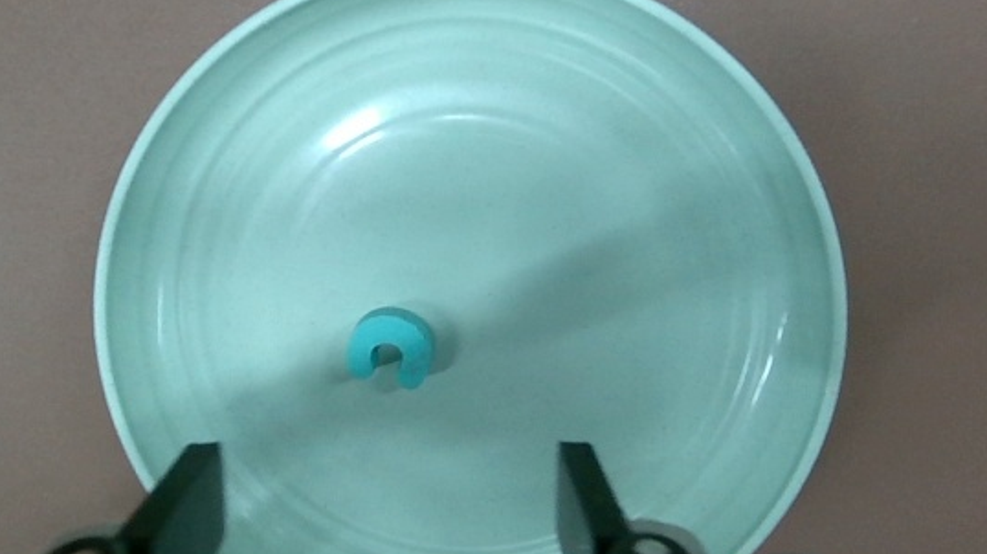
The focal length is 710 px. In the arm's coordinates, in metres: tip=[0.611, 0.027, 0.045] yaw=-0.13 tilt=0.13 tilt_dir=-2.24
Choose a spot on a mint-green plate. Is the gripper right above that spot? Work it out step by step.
Mint-green plate: at (652, 210)
Where the gripper would land: (408, 388)
Error right in the picture ≈ 0.068 m
Error up in the picture ≈ 0.050 m
Picture right, in the arm's axes = (cos(yaw), sin(yaw)) = (cos(-0.13), sin(-0.13)) = (0.992, -0.130)
Picture up, in the arm's axes = (-sin(yaw), cos(yaw)) = (0.130, 0.992)
Move = error right · picture right + error up · picture up = 0.068 · (0.992, -0.130) + 0.050 · (0.130, 0.992) = (0.074, 0.041) m
Target = tip + move = (0.611, 0.027) + (0.074, 0.041) = (0.685, 0.068) m
Distance to move = √(0.074² + 0.041²) = 0.085 m
Lined up (within 0.02 m)? 0.085 ≥ 0.02, so no
